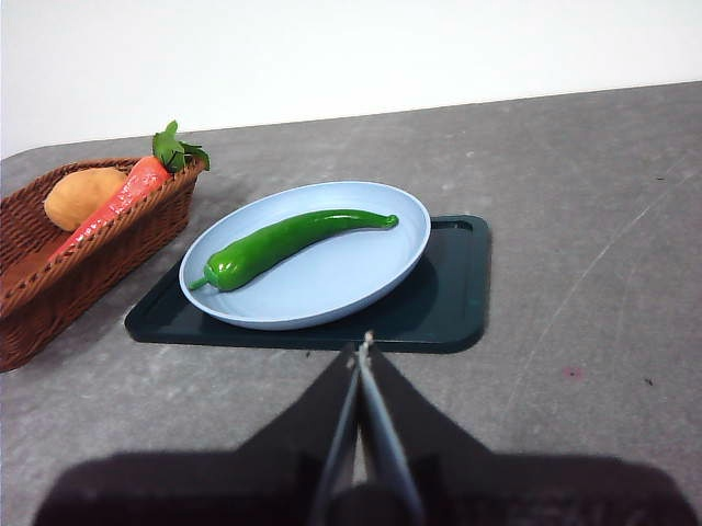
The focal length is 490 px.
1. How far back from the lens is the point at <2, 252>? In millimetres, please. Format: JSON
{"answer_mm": 480}
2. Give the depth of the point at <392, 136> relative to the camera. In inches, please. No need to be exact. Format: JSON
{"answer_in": 26}
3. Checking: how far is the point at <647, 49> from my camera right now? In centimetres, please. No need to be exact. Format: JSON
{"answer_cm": 62}
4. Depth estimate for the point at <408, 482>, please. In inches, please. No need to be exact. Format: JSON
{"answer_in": 3}
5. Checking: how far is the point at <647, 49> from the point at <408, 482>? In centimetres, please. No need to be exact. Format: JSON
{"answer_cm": 71}
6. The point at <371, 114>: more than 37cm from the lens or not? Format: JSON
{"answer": true}
